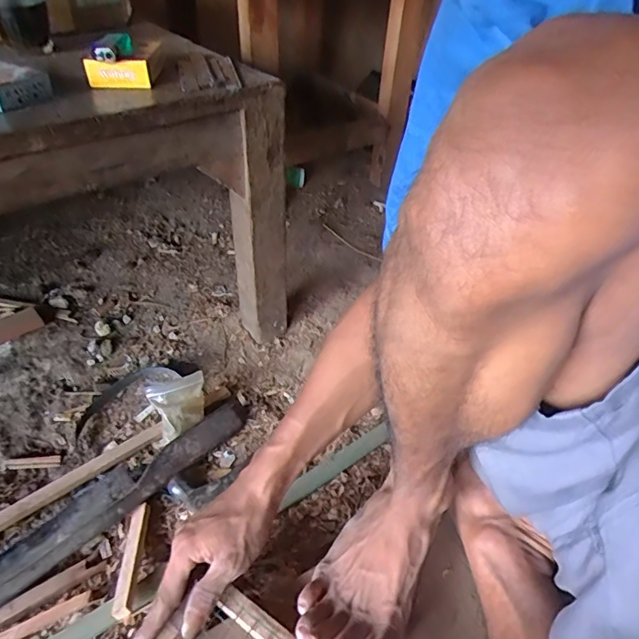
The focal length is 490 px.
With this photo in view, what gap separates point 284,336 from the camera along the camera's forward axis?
0.74 m

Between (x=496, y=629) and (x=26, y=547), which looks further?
(x=26, y=547)

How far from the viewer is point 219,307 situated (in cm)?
78.6

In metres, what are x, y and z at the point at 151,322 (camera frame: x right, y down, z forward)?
(-0.265, 0.006, 0.768)

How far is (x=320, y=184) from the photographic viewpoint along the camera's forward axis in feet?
3.49

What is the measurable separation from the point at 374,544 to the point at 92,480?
0.34 m

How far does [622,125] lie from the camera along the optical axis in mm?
146

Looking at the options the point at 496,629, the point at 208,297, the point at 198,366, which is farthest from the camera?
the point at 208,297

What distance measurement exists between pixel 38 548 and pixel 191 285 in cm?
45.0

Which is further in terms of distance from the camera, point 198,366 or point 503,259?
point 198,366

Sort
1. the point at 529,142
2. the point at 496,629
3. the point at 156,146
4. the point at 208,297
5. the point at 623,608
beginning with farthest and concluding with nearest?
the point at 208,297 → the point at 156,146 → the point at 496,629 → the point at 623,608 → the point at 529,142

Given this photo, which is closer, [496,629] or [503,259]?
[503,259]

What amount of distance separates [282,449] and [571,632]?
9.71 inches

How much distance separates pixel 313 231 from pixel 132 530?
611mm

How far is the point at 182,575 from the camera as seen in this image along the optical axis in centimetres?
39.5

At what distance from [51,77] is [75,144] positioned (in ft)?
0.26

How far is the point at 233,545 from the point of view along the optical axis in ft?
1.30

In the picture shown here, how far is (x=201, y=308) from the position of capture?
0.79 meters

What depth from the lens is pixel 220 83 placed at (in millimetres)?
478

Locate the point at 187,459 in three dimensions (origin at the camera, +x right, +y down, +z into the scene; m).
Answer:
(-0.155, 0.164, 0.570)

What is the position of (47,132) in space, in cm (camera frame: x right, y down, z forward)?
(-22.6, -15.6, 40.4)

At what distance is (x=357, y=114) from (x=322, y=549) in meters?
0.87

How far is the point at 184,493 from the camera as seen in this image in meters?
0.54
